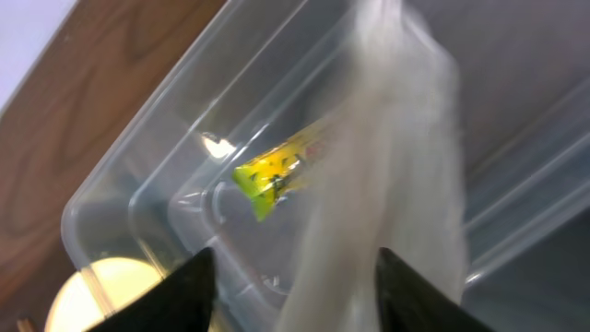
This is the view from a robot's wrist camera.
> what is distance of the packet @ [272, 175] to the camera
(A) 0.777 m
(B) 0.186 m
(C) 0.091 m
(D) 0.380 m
(B) 0.186 m
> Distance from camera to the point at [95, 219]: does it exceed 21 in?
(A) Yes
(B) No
(B) No
